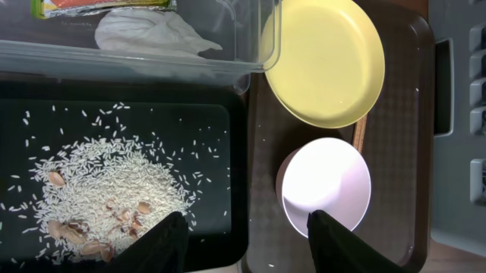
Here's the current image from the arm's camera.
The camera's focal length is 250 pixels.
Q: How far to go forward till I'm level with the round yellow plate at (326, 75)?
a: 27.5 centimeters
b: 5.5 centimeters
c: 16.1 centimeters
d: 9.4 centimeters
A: a
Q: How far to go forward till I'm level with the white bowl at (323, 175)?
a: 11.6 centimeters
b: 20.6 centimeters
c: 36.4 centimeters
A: b
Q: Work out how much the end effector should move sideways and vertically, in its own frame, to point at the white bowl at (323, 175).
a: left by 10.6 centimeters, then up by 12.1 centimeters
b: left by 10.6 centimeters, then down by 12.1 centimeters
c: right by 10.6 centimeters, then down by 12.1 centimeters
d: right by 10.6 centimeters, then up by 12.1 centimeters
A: c
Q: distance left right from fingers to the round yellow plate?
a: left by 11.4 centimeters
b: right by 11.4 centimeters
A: b
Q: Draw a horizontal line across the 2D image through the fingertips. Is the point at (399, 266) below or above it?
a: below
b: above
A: a
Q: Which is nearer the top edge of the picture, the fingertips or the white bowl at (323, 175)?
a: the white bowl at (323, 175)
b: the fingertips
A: a
